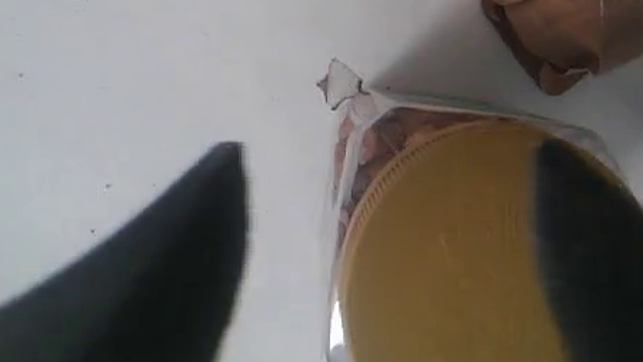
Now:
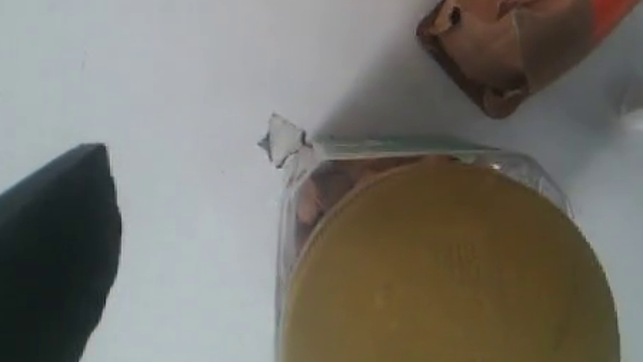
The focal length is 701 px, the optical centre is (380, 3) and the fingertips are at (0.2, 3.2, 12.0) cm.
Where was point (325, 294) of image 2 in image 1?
[392, 227]
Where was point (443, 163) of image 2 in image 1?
[512, 124]
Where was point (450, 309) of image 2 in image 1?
[509, 261]
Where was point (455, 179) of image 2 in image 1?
[525, 142]
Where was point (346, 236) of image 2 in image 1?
[419, 177]
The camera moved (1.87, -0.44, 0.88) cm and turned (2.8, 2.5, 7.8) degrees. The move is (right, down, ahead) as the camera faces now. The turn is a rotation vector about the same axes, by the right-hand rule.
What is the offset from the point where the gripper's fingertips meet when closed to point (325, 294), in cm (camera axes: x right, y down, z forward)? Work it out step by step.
Same point in image 1: (392, 227)
Lens distortion: small
With the camera's turn undone = (392, 227) rotated by (-2.8, -2.5, -7.8) degrees = (395, 263)
Disparity in x = 395 − 325 = 70 px
Pixels from centre = 395 − 380 = 15 px
Depth = (focal length × move right − pixels from centre × move ahead) / disparity = (701 × 1.87 − 15 × 0.88) / 70 = (1310.87 − 13.2) / 70 = 1297.67 / 70 = 18.5 cm
Right of the camera = (x − centre x) × depth / focal length = (325 − 380) × 18.5 / 701 = -1.5 cm
Down from the camera = (y − centre y) × depth / focal length = (294 − 3) × 18.5 / 701 = 7.7 cm
Offset = (right, down, depth) − fingertips = (-1.5, 7.7, 18.5) − (0.2, 3.2, 12.0) = (-1.7, 4.5, 6.5) cm
Between the fingers? no
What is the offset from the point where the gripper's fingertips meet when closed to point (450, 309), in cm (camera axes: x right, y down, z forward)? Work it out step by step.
Same point in image 1: (509, 261)
Lens distortion: small
With the camera's turn undone = (509, 261) rotated by (-2.8, -2.5, -7.8) degrees = (516, 280)
Disparity in x = 516 − 450 = 66 px
Pixels from centre = 516 − 380 = 136 px
Depth = (focal length × move right − pixels from centre × move ahead) / disparity = (701 × 1.87 − 136 × 0.88) / 66 = (1310.87 − 119.68) / 66 = 1191.19 / 66 = 18.0 cm
Right of the camera = (x − centre x) × depth / focal length = (450 − 380) × 18.0 / 701 = 1.8 cm
Down from the camera = (y − centre y) × depth / focal length = (309 − 3) × 18.0 / 701 = 7.9 cm
Offset = (right, down, depth) − fingertips = (1.8, 7.9, 18.0) − (0.2, 3.2, 12.0) = (1.6, 4.7, 6.0) cm
Between the fingers? no
